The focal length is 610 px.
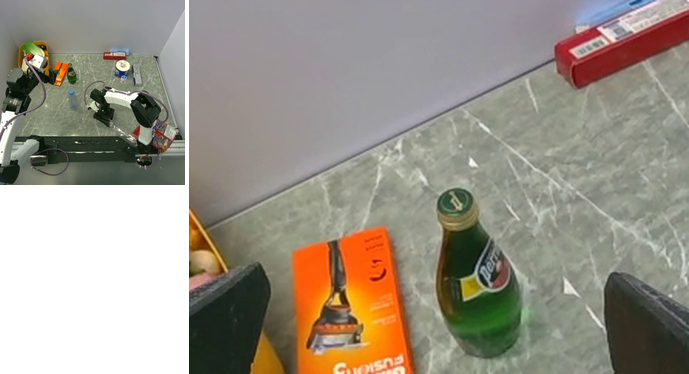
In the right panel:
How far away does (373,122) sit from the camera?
0.736m

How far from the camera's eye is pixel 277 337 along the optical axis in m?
0.588

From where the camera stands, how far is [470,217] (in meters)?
0.412

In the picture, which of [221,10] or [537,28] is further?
[537,28]

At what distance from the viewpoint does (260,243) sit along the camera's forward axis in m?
0.673

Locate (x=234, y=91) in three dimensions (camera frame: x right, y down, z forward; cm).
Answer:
(-21.0, -9.8, 63.2)

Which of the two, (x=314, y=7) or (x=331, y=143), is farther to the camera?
(x=331, y=143)

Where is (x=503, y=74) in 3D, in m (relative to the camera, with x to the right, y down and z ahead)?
(0.082, -0.143, 0.776)

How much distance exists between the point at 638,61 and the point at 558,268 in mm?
317

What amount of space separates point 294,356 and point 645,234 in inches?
14.08

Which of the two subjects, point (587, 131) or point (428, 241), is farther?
point (587, 131)

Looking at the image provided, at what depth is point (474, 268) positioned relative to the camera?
442 mm

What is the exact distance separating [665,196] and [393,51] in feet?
1.090

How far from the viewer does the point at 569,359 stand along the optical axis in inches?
20.39

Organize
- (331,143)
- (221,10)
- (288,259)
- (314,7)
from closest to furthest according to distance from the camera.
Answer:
(221,10)
(314,7)
(288,259)
(331,143)

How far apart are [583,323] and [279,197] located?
38.0 centimetres

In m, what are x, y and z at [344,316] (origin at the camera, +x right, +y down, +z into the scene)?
(-0.088, 0.122, 0.564)

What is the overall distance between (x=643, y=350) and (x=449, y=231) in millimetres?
312

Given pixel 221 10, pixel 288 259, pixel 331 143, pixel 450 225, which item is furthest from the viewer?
pixel 331 143

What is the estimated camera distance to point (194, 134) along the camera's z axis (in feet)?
2.111

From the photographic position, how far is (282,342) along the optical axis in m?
0.582

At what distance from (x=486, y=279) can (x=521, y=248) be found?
16.1cm

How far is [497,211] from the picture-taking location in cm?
63.8
